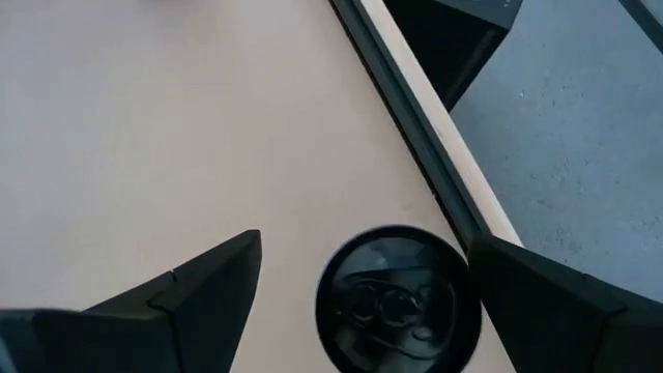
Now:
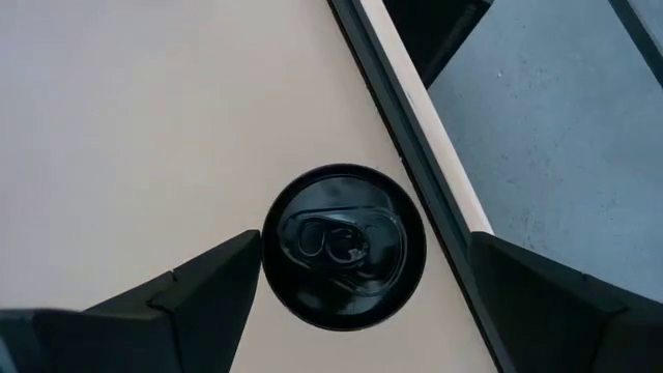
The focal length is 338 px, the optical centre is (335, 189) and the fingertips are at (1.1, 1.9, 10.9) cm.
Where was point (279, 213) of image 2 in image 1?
[330, 277]
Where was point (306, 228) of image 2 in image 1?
[357, 291]
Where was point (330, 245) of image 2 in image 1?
[383, 308]
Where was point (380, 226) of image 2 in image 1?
[431, 286]
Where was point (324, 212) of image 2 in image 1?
[374, 274]
